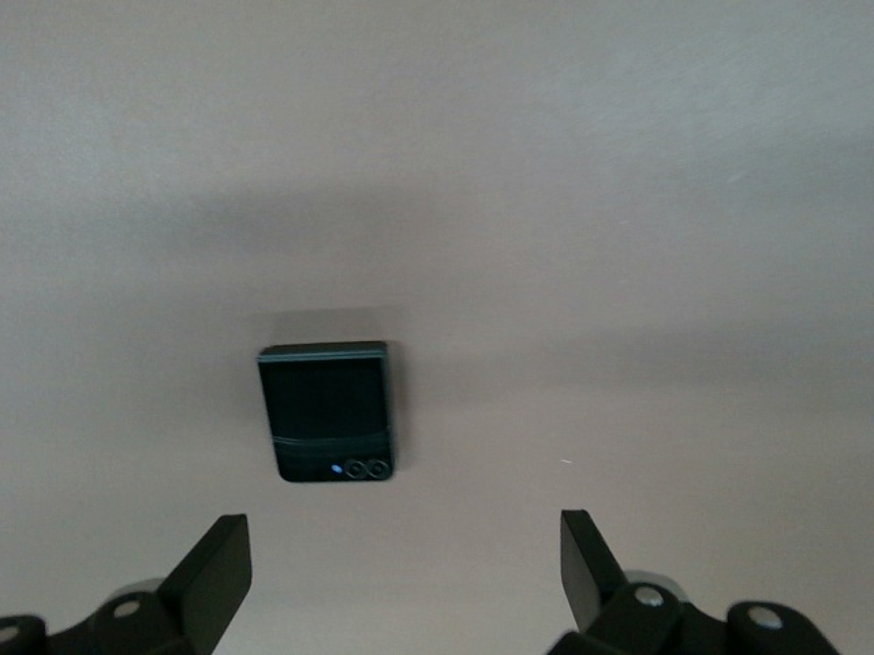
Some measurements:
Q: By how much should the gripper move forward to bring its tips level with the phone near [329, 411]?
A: It's 0.135 metres.
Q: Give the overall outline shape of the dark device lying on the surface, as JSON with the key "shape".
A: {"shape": "roughly square with rounded corners"}
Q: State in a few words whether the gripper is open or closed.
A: It is open.
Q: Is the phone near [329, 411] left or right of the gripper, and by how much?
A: Probably 0.050 metres left.
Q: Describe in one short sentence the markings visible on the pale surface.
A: The pale surface is mostly plain, with soft shadows and a few tiny light specks.
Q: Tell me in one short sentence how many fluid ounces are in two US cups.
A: Two US cups equal 16 US fluid ounces.
